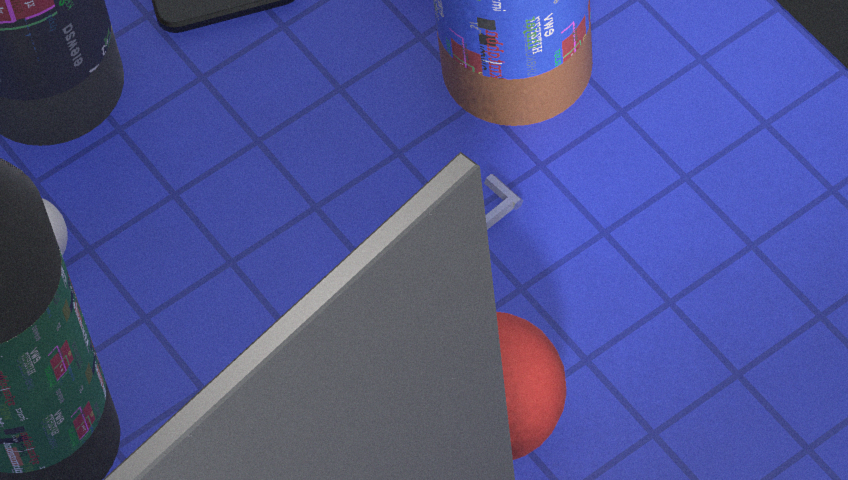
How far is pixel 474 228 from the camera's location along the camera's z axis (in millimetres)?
893

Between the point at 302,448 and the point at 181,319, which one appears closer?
the point at 302,448

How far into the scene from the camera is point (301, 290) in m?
1.390

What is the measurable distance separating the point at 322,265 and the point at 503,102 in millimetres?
120

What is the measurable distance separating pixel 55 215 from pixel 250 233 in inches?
3.76

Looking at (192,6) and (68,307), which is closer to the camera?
(68,307)

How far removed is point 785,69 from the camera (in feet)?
4.712

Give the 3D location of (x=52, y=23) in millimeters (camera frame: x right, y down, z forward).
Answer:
(-176, -103, 1370)

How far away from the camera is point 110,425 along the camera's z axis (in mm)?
1332

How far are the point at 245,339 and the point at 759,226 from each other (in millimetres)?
253

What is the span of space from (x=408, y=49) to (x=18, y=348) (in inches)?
12.77

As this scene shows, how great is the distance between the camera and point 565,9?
4.486 ft

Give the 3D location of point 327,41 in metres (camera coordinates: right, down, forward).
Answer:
(-0.049, -0.101, 1.468)

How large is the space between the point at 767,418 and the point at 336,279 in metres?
0.520

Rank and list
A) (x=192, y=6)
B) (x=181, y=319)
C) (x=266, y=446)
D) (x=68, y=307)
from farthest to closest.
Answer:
(x=192, y=6) > (x=181, y=319) > (x=68, y=307) > (x=266, y=446)

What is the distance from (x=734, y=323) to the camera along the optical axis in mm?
1361

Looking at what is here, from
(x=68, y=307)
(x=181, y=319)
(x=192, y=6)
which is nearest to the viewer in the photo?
(x=68, y=307)

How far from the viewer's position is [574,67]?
4.634 feet

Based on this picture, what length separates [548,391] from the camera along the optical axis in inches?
50.91

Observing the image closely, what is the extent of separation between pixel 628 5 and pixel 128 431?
338mm

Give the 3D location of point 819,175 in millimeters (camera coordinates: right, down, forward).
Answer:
(192, -31, 1401)

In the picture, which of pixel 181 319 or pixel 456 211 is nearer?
pixel 456 211

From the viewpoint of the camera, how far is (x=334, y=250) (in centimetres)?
140.0
